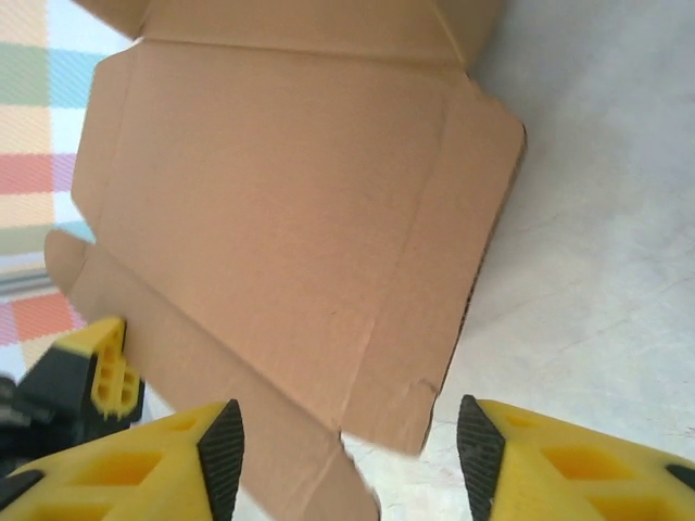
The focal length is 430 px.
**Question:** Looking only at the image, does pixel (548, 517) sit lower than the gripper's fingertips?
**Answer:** Yes.

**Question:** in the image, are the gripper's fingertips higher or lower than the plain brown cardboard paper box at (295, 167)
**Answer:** In the image, the gripper's fingertips appear lower than the plain brown cardboard paper box at (295, 167).

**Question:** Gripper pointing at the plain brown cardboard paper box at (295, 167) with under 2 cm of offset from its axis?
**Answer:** No.

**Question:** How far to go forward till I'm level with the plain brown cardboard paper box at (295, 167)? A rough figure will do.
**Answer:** Around 5 in to go.

